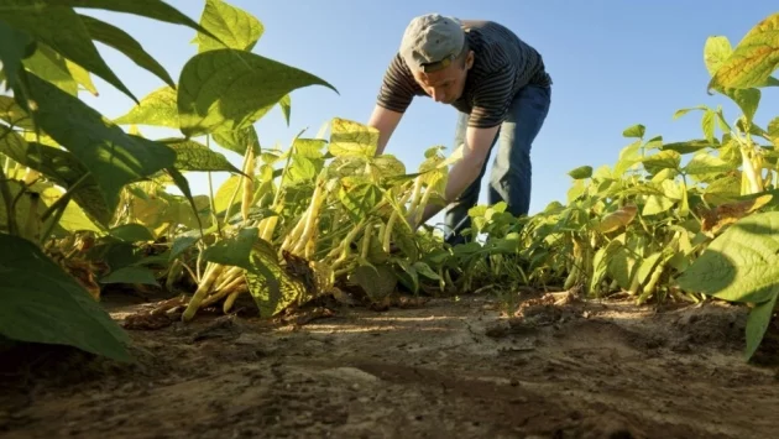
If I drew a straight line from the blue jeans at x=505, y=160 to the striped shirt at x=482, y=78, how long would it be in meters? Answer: 0.48
